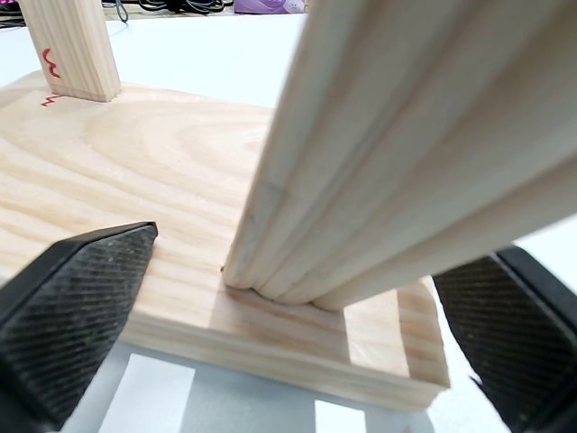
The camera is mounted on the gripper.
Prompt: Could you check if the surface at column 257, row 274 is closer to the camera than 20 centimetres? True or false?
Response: True

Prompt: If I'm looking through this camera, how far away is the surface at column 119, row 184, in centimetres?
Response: 12.1 centimetres

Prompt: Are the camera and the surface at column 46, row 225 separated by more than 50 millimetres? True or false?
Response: True

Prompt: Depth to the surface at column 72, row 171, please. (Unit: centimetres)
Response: 12.4 centimetres

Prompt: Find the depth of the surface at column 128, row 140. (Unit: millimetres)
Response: 147 millimetres

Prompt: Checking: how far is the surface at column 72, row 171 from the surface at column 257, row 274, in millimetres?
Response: 106 millimetres

